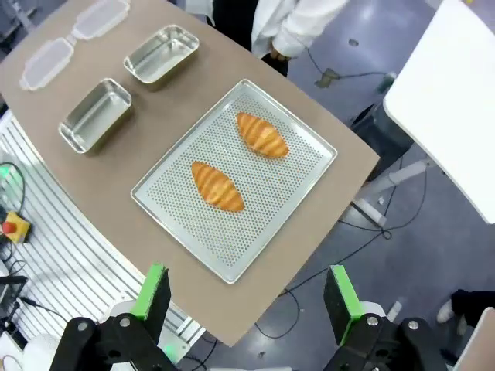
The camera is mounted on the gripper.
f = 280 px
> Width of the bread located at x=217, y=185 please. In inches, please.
2.8 inches.
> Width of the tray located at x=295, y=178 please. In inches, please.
16.1 inches.
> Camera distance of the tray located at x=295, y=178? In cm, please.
65.1 centimeters.
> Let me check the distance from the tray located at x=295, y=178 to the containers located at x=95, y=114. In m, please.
0.535 meters.
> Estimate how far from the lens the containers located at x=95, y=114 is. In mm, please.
639 millimeters.
